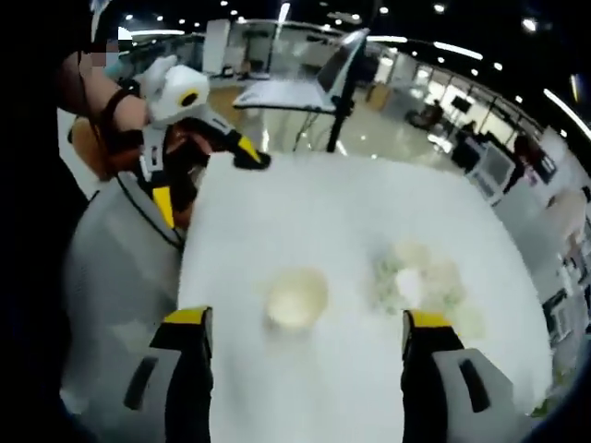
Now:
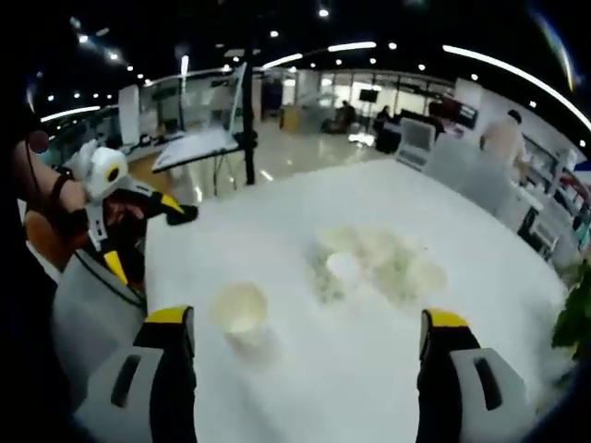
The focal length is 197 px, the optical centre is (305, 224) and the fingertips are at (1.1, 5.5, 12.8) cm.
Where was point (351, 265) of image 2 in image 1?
[416, 286]
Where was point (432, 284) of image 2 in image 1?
[470, 331]
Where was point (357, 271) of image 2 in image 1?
[419, 294]
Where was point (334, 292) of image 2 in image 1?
[390, 306]
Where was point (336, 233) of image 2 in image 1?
[412, 248]
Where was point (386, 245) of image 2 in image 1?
[449, 276]
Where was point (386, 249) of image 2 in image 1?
[447, 280]
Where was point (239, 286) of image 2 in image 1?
[304, 273]
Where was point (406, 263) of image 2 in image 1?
[458, 299]
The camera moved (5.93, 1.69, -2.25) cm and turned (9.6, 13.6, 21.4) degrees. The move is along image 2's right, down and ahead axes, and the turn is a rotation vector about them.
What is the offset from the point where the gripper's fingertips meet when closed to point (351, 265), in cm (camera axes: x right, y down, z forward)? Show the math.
Match in image 1: (416, 286)
Lens distortion: too large to triangulate
Depth ≈ 27.2 cm
Right of the camera ≈ 6.5 cm
Down from the camera ≈ 5.8 cm
From the fingertips = (right, down, depth) − fingertips = (6.5, 5.8, 27.2) − (1.1, 5.5, 12.8) = (5.4, 0.3, 14.4) cm
Would closing now pinch that exact spot? no
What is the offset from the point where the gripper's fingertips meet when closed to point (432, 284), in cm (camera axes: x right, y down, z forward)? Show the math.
Match in image 1: (470, 331)
Lens distortion: too large to triangulate
Depth ≈ 24.6 cm
Right of the camera ≈ 19.5 cm
Down from the camera ≈ 9.2 cm
From the fingertips = (right, down, depth) − fingertips = (19.5, 9.2, 24.6) − (1.1, 5.5, 12.8) = (18.4, 3.7, 11.8) cm
Would closing now pinch that exact spot? no
